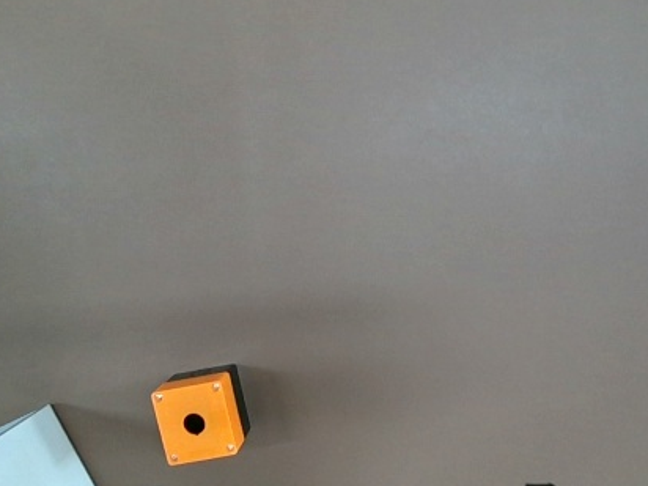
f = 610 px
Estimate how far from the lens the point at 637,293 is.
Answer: roughly 607 mm
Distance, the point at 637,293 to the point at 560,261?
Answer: roughly 89 mm
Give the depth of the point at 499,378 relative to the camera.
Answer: roughly 632 mm
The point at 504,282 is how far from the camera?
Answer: roughly 622 mm
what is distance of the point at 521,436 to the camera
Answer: roughly 635 mm
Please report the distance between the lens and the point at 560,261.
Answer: roughly 613 mm
